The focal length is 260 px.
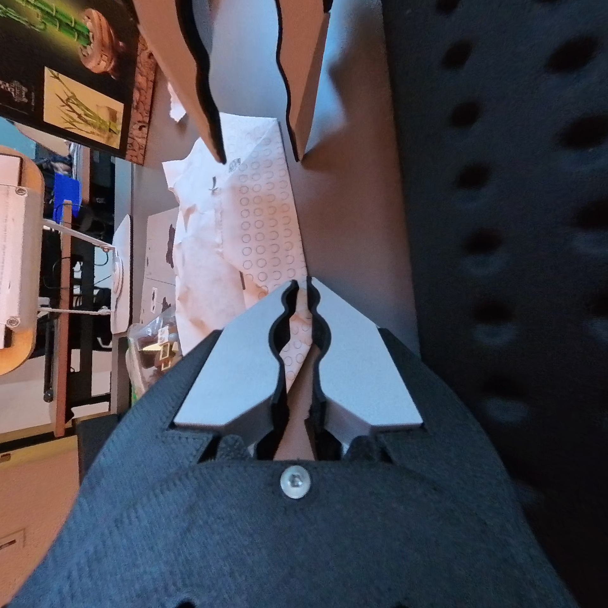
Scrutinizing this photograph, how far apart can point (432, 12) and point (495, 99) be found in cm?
4.6

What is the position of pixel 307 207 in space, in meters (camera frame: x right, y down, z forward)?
(0.002, -0.060, 0.159)

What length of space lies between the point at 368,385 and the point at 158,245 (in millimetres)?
381

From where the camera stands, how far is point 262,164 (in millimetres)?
174

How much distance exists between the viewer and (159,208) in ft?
1.201

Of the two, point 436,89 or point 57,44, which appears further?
point 57,44

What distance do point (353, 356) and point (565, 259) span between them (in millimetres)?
61

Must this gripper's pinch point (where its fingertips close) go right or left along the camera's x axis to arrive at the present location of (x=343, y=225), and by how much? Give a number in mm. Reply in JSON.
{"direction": "right", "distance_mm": 22}

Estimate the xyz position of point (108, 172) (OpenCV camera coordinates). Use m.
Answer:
(-1.183, -0.794, 1.543)

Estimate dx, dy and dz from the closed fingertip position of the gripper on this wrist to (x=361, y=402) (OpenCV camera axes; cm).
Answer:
(1.6, 4.1, -8.3)

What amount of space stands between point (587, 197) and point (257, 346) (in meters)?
0.099

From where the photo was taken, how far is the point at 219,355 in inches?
3.33

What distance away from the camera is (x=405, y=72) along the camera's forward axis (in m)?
0.098

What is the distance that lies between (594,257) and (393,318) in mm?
66

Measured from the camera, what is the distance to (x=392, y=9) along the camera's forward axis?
103 mm

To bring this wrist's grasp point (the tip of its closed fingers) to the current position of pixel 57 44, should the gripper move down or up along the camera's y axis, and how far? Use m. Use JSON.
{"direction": "up", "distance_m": 0.320}

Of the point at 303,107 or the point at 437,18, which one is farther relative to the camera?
the point at 303,107

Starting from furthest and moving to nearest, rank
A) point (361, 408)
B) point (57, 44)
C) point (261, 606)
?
point (57, 44) > point (361, 408) > point (261, 606)

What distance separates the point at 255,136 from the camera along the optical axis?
0.186 metres

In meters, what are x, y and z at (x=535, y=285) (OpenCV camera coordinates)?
(0.063, -0.005, 0.069)

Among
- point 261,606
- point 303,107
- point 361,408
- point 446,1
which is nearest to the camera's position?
point 261,606

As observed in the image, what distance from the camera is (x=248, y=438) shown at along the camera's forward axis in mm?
70

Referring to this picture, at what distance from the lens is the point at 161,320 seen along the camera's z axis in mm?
234

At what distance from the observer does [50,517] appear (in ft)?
15.664

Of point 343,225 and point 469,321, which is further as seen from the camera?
point 343,225

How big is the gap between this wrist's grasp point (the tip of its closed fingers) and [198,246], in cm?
9.0

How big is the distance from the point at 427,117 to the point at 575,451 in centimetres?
11.0
